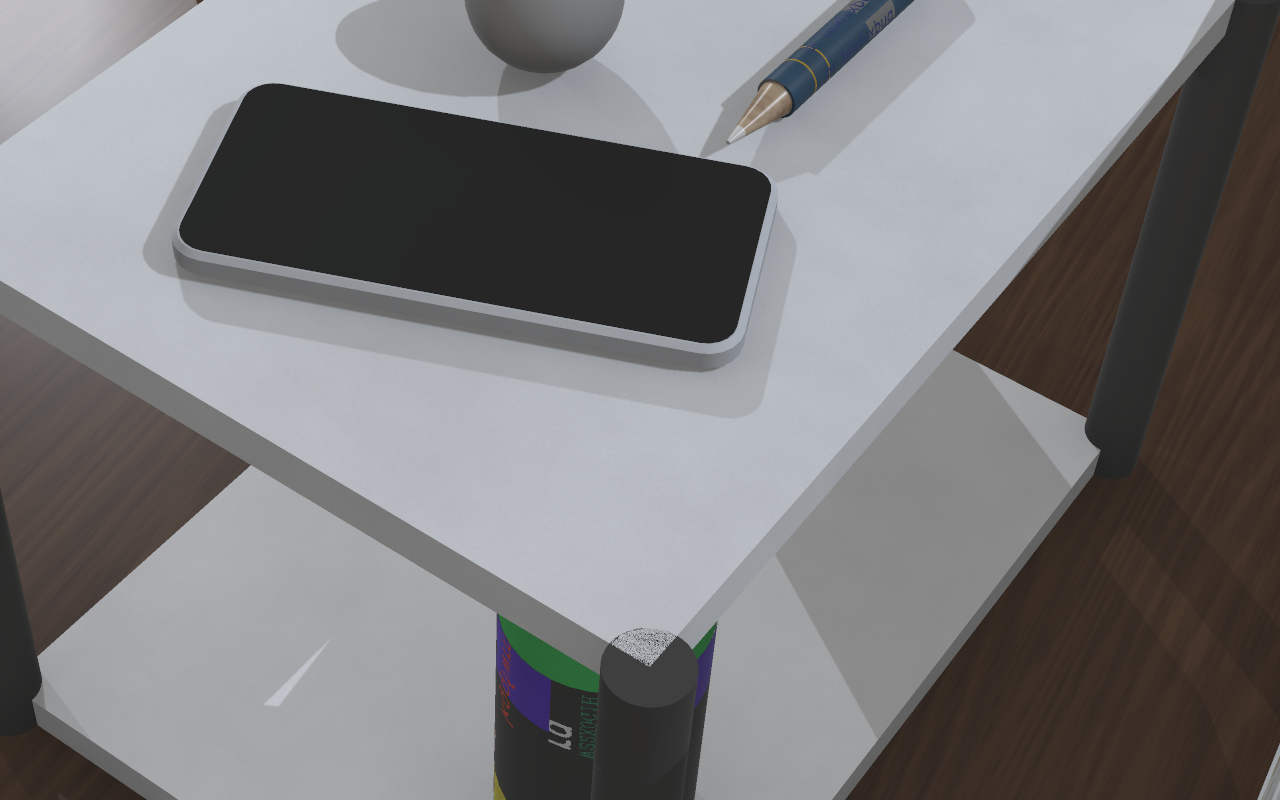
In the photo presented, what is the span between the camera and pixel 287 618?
751 millimetres

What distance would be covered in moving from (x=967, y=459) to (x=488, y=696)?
193mm

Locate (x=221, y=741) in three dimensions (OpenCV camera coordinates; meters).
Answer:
(-0.127, 0.104, 0.718)

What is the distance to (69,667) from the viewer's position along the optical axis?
0.73 m

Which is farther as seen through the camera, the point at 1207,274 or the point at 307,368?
the point at 1207,274

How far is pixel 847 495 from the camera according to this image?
799mm

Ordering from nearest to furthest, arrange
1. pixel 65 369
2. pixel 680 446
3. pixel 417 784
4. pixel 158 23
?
pixel 680 446 → pixel 417 784 → pixel 65 369 → pixel 158 23

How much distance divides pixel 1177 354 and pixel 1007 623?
0.491 ft

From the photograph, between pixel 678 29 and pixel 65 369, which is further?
pixel 65 369

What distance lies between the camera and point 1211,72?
697 mm

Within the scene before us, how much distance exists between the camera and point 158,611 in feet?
2.46

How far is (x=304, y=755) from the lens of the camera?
71.6cm

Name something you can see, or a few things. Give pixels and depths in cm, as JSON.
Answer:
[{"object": "phone", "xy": [482, 224], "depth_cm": 58.3}]

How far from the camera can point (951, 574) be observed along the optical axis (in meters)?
0.78

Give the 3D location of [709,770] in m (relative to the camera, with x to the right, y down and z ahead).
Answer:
(0.021, 0.113, 0.720)

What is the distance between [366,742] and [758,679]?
12.5 cm

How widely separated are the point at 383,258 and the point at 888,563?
26.7cm

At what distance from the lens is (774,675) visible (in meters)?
0.75
